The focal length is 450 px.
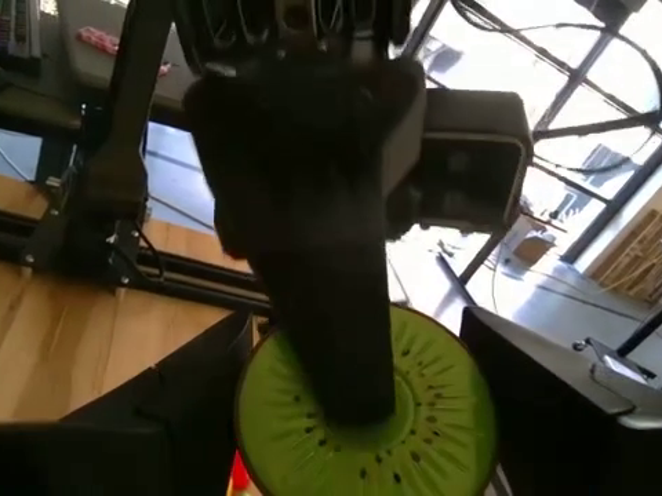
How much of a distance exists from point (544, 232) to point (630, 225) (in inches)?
44.23

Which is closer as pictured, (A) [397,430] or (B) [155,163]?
(A) [397,430]

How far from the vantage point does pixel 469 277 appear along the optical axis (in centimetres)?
342.3

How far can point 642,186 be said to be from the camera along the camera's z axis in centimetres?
503.3

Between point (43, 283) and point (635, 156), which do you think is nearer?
point (43, 283)

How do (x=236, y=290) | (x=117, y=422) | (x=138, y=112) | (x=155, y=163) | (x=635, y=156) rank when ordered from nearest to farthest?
(x=117, y=422)
(x=138, y=112)
(x=236, y=290)
(x=155, y=163)
(x=635, y=156)

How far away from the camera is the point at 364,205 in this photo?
9.8 centimetres

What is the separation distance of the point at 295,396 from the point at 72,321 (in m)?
0.518

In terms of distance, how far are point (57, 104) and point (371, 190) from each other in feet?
2.755

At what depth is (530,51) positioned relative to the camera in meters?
3.981

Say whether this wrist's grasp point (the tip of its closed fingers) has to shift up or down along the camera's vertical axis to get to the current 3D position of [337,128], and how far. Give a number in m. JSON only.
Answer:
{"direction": "up", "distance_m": 0.047}

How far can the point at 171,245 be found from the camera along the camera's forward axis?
69.8 cm

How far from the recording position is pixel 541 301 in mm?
3977

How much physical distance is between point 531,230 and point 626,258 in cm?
146.2

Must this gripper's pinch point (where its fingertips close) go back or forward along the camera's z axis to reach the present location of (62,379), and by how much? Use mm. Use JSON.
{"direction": "forward", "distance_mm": 330}

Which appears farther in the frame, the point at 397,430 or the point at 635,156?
the point at 635,156

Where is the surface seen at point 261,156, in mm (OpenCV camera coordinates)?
(-17, -22, 106)

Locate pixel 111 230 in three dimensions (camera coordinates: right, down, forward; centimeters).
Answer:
(-28.6, -2.3, 57.3)

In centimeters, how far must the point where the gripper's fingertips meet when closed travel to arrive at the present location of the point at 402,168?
4.4

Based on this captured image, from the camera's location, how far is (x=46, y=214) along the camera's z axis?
583mm

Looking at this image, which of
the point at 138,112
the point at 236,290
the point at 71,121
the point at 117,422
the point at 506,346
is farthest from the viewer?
the point at 71,121

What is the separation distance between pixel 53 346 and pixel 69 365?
3.0 centimetres

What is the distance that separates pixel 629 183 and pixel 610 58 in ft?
5.293

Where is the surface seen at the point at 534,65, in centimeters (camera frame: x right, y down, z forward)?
(184.0, -165.6, 405.8)

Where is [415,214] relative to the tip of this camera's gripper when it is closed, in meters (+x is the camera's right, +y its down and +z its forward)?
(0.027, -0.033, 0.079)

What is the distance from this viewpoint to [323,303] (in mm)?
88

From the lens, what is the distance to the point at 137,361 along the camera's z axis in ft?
1.640
